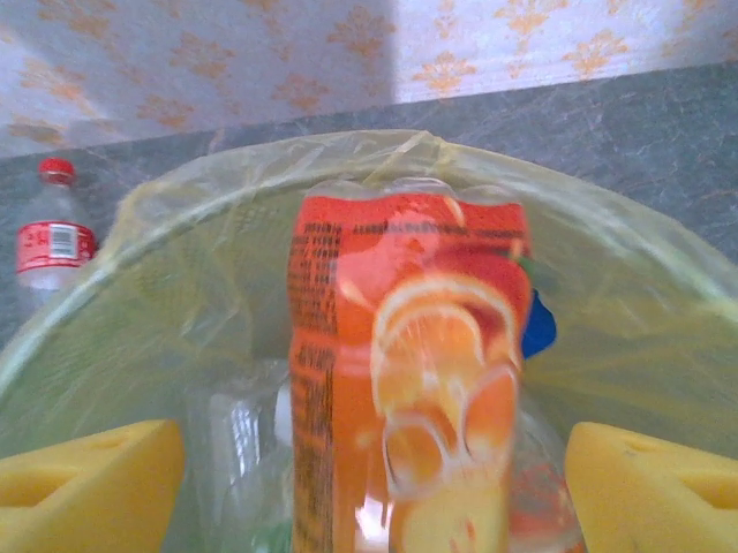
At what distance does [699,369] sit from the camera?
5.08 inches

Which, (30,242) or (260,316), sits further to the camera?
(30,242)

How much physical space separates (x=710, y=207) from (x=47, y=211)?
0.656 m

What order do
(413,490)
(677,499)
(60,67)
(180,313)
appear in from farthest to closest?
1. (60,67)
2. (180,313)
3. (413,490)
4. (677,499)

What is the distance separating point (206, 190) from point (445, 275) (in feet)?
0.269

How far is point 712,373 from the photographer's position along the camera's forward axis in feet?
0.412

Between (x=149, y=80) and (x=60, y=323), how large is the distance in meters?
0.358

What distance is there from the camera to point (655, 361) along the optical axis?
0.474 ft

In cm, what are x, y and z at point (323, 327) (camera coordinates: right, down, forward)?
(-1.1, 1.2, 9.7)

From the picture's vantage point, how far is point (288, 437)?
0.533ft

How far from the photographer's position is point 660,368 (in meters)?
0.145

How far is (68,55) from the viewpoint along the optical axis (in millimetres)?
383

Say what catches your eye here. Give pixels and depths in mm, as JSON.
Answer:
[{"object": "orange-label bottle", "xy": [404, 381], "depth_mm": 91}]

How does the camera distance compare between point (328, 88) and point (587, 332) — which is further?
point (328, 88)

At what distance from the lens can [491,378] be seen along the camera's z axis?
9.3cm

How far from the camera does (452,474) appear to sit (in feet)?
0.299

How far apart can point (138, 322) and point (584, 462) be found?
0.141m

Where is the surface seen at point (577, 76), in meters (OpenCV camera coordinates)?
(0.205, -0.198, 0.451)
